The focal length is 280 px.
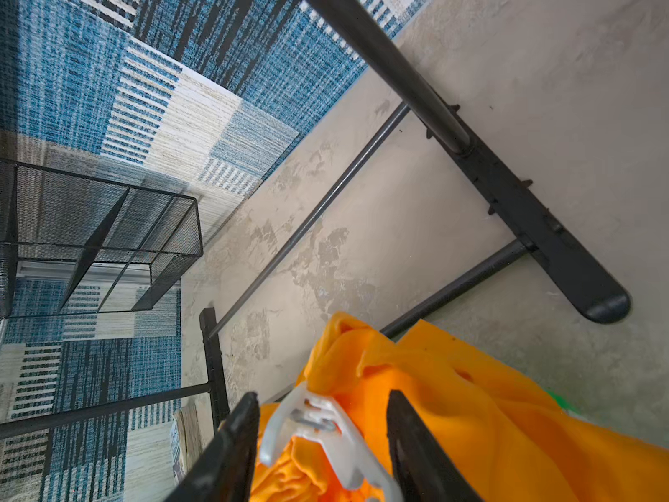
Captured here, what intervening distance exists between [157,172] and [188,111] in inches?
5.99

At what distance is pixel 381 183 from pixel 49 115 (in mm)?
465

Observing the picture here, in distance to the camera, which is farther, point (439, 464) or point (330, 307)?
point (330, 307)

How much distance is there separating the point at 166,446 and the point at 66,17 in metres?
0.83

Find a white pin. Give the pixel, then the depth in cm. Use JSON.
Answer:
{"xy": [315, 428], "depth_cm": 10.7}

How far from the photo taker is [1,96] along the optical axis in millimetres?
334

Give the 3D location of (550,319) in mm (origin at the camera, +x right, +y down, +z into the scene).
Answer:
(163, 48, 221)

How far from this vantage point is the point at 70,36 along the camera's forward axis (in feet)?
0.99

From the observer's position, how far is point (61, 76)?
335 millimetres

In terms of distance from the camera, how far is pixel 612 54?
0.21 meters

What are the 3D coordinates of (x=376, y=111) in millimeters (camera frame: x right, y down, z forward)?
(53, -169, 367)

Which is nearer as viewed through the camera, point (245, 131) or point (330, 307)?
point (330, 307)

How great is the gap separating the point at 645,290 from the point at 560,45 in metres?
0.19

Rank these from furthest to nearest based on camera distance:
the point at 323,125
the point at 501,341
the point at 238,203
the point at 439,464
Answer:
the point at 238,203 → the point at 323,125 → the point at 501,341 → the point at 439,464

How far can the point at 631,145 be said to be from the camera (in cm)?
20.3

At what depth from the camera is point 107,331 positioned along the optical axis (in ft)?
2.34

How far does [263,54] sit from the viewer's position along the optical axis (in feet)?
1.22

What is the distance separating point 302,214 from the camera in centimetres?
44.6
